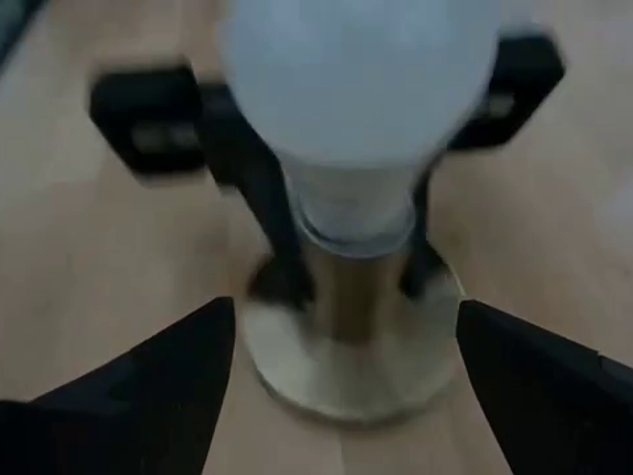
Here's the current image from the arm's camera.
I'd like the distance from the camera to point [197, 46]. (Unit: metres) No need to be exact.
0.36 m
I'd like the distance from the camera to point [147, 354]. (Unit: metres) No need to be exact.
0.07 m
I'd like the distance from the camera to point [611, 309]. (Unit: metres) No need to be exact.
0.18 m
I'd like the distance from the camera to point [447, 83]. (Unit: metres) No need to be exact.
0.09 m
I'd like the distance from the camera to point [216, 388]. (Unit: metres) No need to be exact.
0.09 m
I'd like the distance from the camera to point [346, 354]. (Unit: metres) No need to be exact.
0.18 m
